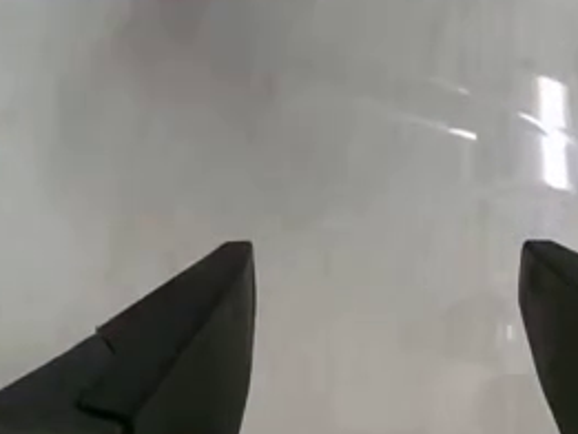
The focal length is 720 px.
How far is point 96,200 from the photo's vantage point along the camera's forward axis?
0.18m

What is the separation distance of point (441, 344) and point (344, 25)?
0.350 ft

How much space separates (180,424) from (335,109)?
162 millimetres

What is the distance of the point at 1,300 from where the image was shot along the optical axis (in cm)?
16.4

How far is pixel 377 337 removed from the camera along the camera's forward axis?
211 mm

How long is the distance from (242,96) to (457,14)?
0.335 ft

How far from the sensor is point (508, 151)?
257mm

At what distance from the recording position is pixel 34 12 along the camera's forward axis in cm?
18.2

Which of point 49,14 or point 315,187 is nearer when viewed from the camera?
point 49,14

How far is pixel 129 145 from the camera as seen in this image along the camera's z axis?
7.36 inches

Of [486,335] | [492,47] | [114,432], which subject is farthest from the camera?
[492,47]

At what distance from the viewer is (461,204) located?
0.786 feet

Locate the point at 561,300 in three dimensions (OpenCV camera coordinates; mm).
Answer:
(36, 11, 94)

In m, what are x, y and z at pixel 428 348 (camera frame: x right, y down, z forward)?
(0.043, 0.040, 0.220)

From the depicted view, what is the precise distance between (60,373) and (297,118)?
15.4 cm

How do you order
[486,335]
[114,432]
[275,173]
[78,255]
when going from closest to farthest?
[114,432], [78,255], [275,173], [486,335]

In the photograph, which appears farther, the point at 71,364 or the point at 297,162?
the point at 297,162

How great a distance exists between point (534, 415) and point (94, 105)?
0.17 metres

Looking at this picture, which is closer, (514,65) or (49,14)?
(49,14)

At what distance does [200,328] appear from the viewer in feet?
0.25

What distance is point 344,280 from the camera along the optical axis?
210 mm

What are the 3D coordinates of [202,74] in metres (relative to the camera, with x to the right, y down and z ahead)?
(-0.024, -0.040, 0.202)

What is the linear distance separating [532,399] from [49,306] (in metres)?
0.15
